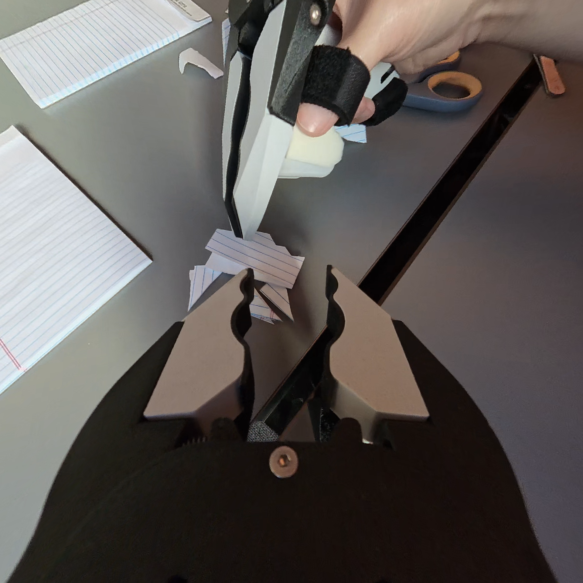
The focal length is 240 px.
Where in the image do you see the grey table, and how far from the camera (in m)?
(473,315), 0.160 m

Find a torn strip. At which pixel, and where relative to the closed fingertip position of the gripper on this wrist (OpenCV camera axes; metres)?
(195, 63), offset (-0.094, -0.211, 0.089)

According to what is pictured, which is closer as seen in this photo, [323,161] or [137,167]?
[323,161]

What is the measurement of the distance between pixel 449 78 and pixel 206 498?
324 mm

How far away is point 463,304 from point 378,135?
6.17 inches

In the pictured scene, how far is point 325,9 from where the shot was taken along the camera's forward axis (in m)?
0.096

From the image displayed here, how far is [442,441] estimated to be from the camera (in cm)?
5.7

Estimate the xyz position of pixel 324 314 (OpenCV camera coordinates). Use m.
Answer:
(0.022, 0.015, 0.164)

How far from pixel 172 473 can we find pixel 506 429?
0.175 m

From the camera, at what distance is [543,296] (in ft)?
0.531

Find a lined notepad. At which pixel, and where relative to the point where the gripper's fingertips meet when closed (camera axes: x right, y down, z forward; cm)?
(63, 252), offset (-16.9, -1.5, 2.9)

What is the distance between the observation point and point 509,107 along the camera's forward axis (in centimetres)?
22.0

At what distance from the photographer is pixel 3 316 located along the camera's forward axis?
167 mm

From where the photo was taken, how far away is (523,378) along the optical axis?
146 mm

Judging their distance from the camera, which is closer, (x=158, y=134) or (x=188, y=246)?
(x=188, y=246)

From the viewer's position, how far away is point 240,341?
87mm

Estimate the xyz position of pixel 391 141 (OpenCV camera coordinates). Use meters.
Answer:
(0.086, -0.129, 0.209)

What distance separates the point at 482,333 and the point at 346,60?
0.169 m

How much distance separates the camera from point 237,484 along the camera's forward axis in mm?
47

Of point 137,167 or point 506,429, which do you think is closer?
point 506,429
